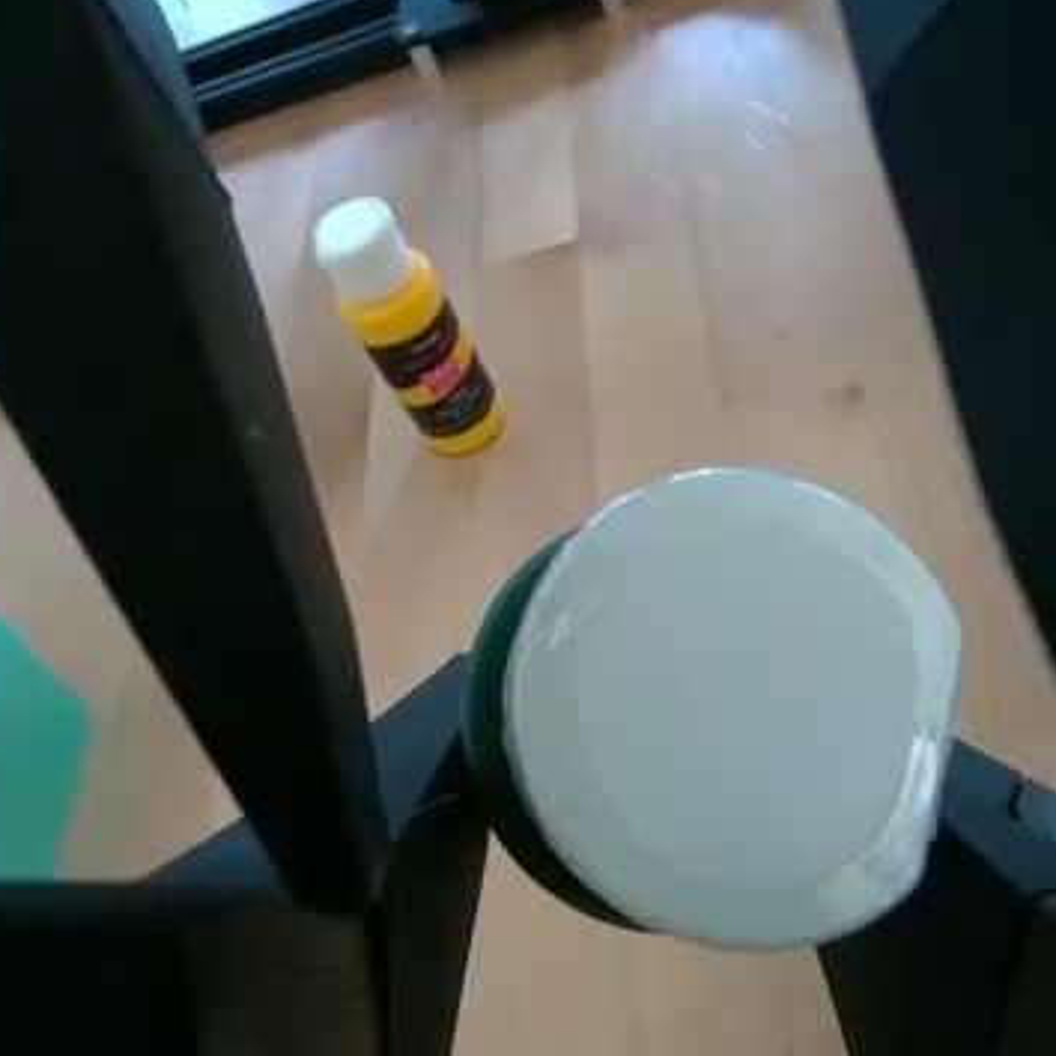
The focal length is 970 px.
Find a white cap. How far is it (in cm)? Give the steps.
Location: (732, 672)
Opposite edges: (689, 936), (768, 475)
Size in pixels = √((768 − 689)² + (936 − 475)²) = 468 px
Real size ≈ 2.6 cm
Distance from the camera = focal length × real size ÷ size in pixels = 970 × 2.6 ÷ 468 = 5.4 cm
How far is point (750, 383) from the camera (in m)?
0.35
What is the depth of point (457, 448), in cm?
36.7
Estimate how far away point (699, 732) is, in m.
0.05
